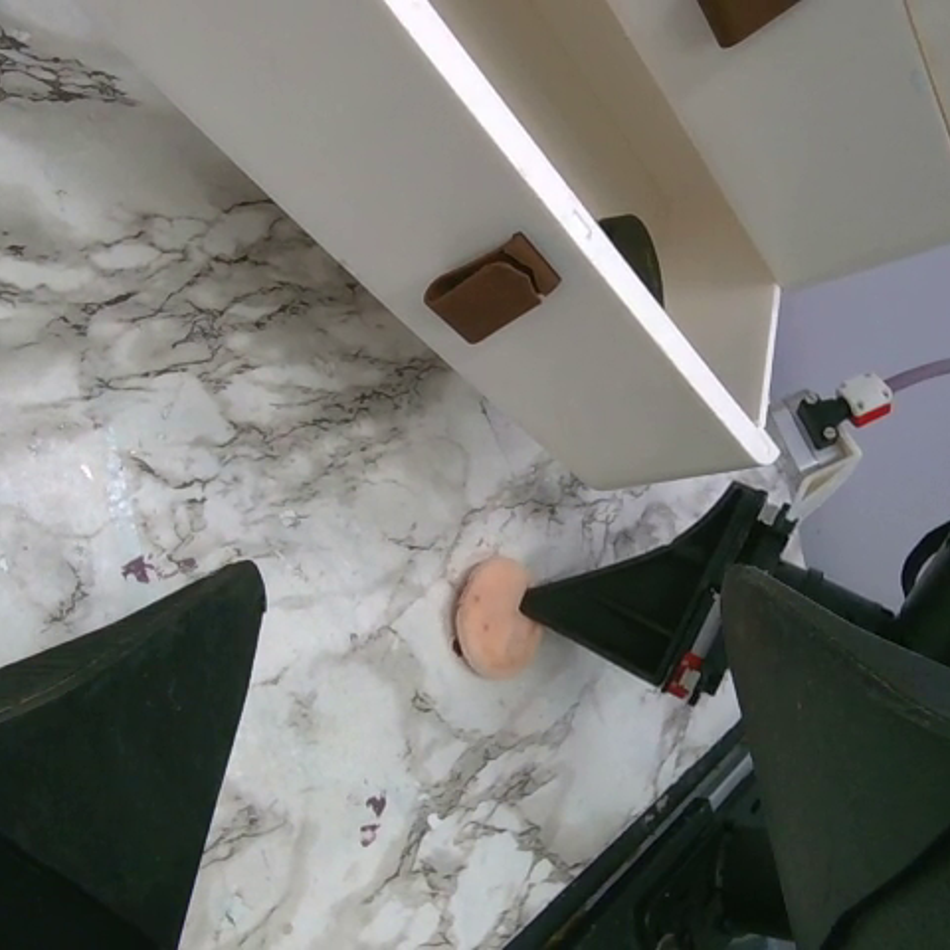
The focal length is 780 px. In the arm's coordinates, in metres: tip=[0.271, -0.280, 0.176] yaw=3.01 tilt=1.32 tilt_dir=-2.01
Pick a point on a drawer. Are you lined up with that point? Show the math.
Drawer: at (420, 129)
Going straight down, the gripper lands at: (118, 639)
Error right in the picture ≈ -0.003 m
Error up in the picture ≈ 0.119 m
Picture right, in the arm's axes = (cos(yaw), sin(yaw)) = (cos(3.01), sin(3.01)) = (-0.991, 0.131)
Picture up, in the arm's axes = (-sin(yaw), cos(yaw)) = (-0.131, -0.991)
Move = error right × picture right + error up × picture up = -0.003 × (-0.991, 0.131) + 0.119 × (-0.131, -0.991) = (-0.013, -0.118) m
New position = tip + move = (0.271, -0.280) + (-0.013, -0.118) = (0.258, -0.398) m
Distance to move = √((-0.013)² + (-0.118)²) = 0.119 m
Lined up (within 0.02 m)? 0.119 ≥ 0.02, so no
